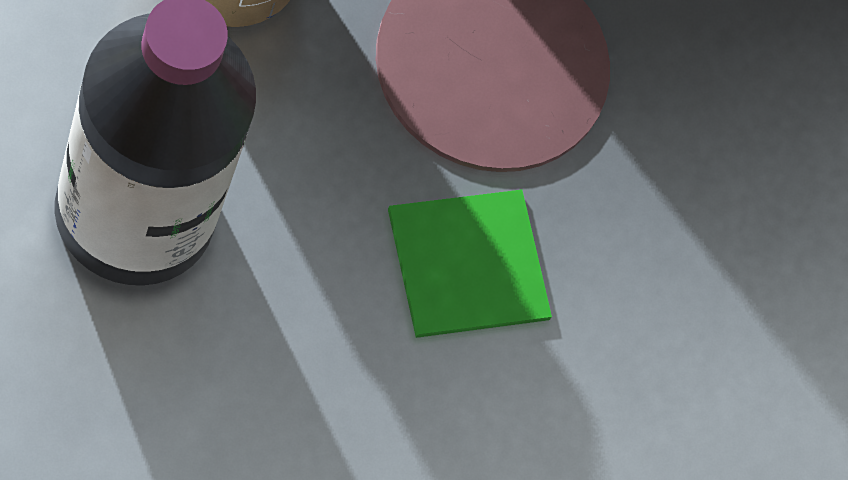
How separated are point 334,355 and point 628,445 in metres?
0.124

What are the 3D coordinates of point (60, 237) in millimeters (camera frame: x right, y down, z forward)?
(-146, -1, 1468)

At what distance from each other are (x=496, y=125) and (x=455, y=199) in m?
0.039

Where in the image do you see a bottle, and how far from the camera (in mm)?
(154,143), 1354 mm

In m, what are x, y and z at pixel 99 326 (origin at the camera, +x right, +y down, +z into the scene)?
(-0.129, 0.034, 1.456)

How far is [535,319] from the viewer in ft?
4.886

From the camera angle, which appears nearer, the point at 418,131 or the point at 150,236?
the point at 150,236

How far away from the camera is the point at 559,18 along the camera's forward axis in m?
1.544

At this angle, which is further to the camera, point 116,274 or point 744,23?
point 744,23

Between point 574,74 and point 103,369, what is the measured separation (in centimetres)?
24.0

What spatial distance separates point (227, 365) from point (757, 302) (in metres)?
0.224

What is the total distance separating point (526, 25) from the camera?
1.539 meters

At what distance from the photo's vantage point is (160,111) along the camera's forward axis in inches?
53.00

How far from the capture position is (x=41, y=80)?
1.493 m

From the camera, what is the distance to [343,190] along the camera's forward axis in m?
1.499

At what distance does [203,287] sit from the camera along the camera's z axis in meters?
1.471

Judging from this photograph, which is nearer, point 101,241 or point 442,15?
point 101,241

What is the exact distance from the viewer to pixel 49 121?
148.7cm
